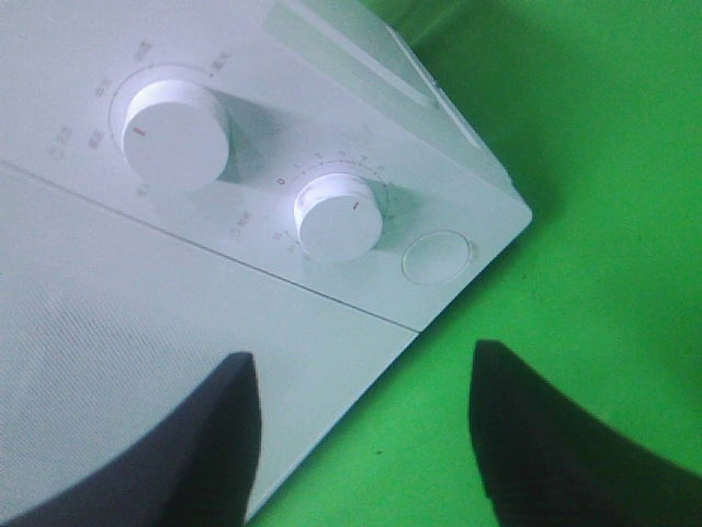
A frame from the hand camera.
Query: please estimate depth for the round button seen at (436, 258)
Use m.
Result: about 0.266 metres
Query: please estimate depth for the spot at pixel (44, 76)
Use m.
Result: about 0.188 metres
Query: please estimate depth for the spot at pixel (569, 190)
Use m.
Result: about 0.266 metres
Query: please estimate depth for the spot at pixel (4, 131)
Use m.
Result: about 0.196 metres
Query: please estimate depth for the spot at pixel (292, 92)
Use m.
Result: about 0.206 metres
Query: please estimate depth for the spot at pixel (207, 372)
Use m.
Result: about 0.099 metres
